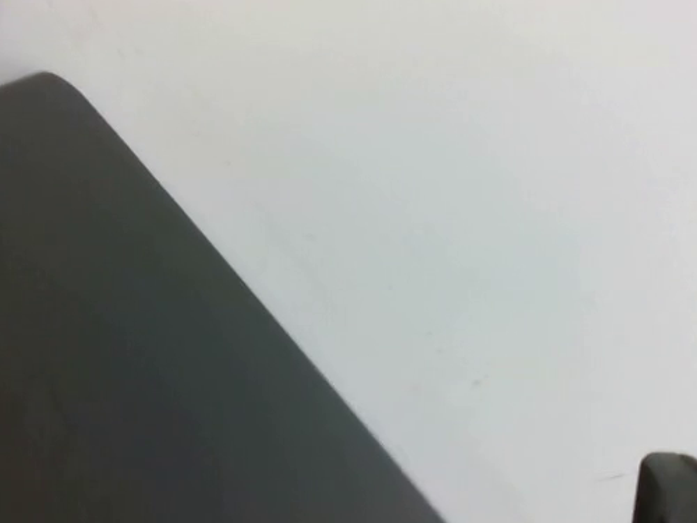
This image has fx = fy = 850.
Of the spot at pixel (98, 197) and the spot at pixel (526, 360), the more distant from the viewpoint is the spot at pixel (526, 360).
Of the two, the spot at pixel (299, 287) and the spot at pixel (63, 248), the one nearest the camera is the spot at pixel (63, 248).
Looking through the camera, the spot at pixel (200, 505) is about 468 mm away.
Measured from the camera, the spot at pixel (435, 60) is 571 mm away.
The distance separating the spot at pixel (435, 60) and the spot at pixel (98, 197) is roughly 239 mm.
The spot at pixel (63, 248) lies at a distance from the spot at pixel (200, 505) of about 167 mm.
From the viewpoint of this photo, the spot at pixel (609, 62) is 567 mm away.
